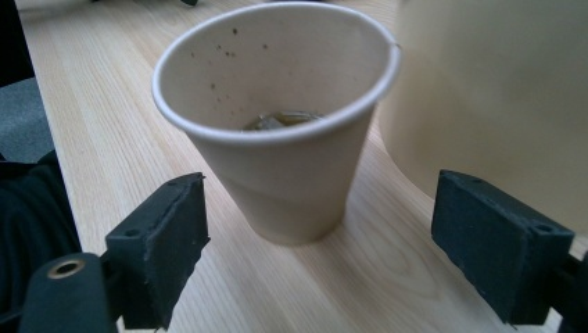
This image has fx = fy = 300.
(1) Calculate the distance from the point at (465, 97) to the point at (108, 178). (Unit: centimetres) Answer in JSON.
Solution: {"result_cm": 18.4}
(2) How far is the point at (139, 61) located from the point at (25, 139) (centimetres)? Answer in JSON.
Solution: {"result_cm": 145.0}
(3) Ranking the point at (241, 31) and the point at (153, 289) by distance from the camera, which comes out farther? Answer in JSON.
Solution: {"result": "point at (241, 31)"}
